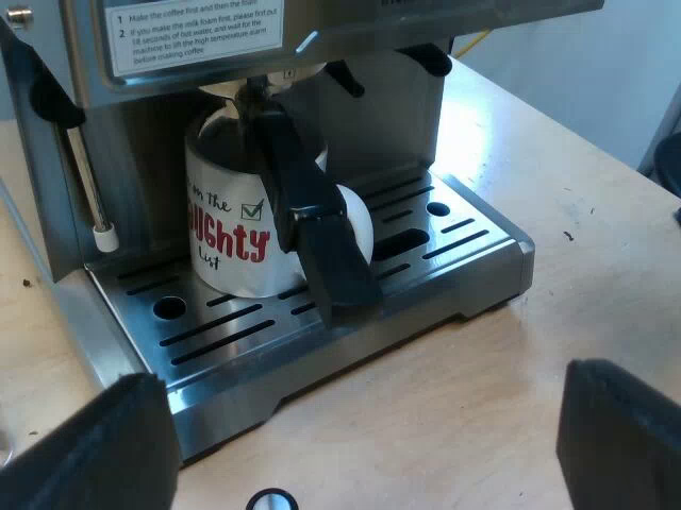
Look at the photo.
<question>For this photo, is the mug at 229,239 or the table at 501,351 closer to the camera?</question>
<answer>mug</answer>
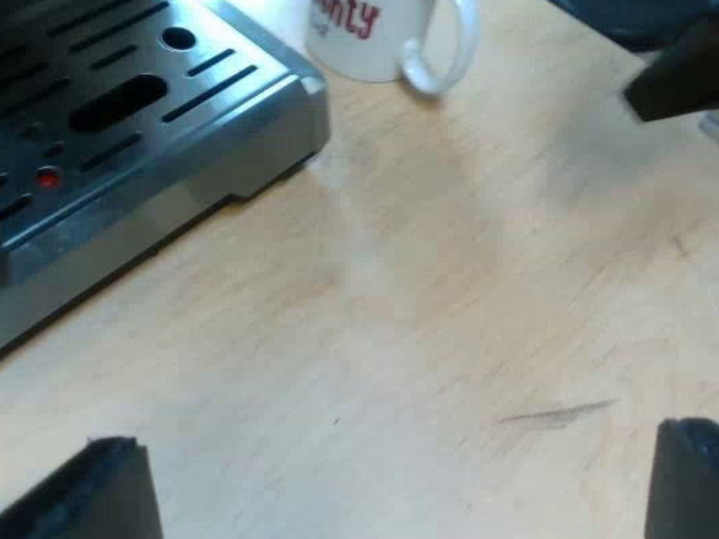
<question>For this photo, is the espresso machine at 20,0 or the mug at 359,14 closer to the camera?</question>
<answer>espresso machine</answer>
